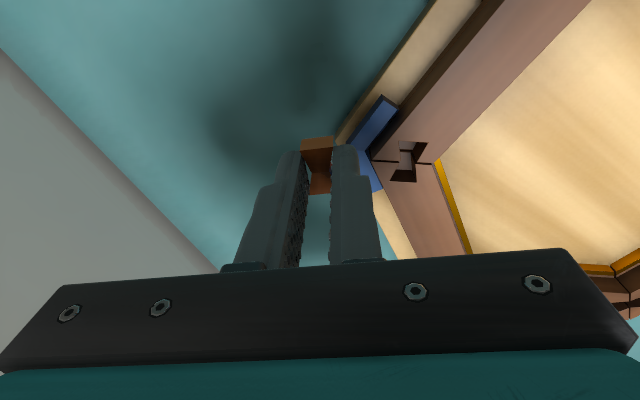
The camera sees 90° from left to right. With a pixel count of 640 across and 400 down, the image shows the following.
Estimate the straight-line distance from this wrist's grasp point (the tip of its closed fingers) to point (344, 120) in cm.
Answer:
6.2

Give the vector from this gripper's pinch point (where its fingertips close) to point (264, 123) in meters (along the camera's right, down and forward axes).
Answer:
(-0.036, -0.033, 0.054)

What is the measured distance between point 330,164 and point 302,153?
0.060ft

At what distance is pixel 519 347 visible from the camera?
0.049 meters

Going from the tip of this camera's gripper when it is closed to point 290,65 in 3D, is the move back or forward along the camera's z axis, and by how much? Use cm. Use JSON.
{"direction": "forward", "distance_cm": 3.3}

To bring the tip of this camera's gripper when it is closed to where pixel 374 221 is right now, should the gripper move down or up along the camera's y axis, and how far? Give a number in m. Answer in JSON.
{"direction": "down", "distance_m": 0.023}

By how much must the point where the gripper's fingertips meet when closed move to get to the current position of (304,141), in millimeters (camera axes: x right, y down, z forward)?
(-8, -11, -3)

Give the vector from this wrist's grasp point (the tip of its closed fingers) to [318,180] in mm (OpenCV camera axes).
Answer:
(-1, 7, -2)

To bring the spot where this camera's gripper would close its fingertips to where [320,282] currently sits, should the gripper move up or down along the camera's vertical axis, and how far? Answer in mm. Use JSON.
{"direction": "down", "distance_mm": 33}

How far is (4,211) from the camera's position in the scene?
0.560 feet

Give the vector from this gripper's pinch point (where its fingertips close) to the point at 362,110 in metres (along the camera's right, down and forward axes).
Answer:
(0.024, -0.036, 0.034)

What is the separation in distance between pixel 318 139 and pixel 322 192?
0.082 feet

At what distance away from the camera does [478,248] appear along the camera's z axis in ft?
0.794

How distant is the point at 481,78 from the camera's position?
152 mm

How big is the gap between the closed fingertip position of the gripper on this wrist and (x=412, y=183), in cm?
6.4

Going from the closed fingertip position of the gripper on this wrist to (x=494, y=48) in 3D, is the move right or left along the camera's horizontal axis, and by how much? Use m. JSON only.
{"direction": "right", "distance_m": 0.078}

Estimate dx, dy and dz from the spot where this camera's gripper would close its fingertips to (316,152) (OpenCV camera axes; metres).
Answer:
(-0.002, -0.005, -0.011)

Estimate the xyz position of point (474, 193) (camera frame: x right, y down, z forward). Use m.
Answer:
(0.104, -0.004, 0.214)

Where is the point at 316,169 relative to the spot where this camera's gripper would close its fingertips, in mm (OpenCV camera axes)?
(-2, 2, -6)
